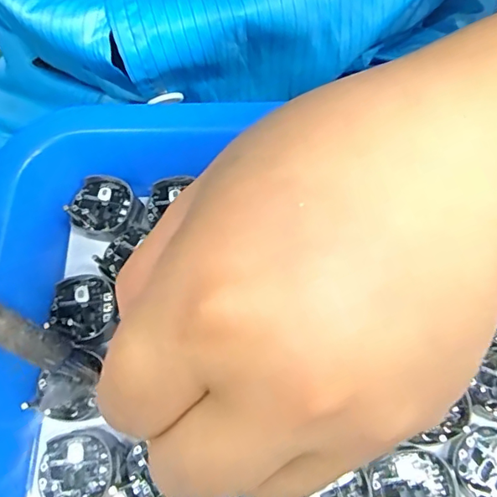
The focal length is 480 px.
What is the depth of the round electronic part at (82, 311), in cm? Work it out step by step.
Edges: (83, 274), (83, 345)
Physical span ≈ 2.8 cm
Apparent span = 345 - 274 = 71 px
Distance = focal length · physical span / apparent span = 480 · 2.8 / 71 = 18.9 cm
